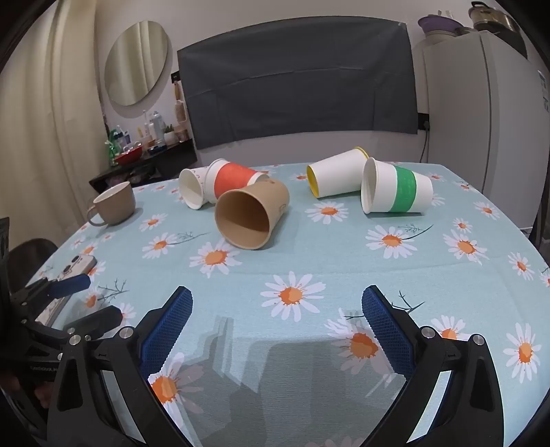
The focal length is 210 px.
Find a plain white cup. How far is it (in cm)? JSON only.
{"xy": [193, 189], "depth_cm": 34.6}
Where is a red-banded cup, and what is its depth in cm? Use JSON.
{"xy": [230, 182], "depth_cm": 30.0}
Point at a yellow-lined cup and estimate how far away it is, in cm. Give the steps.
Pixel: (339, 179)
Endpoints: (333, 156), (347, 193)
Span in the image = √((347 - 333)² + (193 - 156)²) = 40 px
Physical span ≈ 5.9 cm
Distance from the camera = focal length × physical span / span in the image = 210 × 5.9 / 40 = 31.0 cm
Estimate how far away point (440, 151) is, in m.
0.687
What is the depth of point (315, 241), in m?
0.233
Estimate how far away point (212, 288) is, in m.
0.193
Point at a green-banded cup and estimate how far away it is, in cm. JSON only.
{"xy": [395, 187], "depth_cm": 21.9}
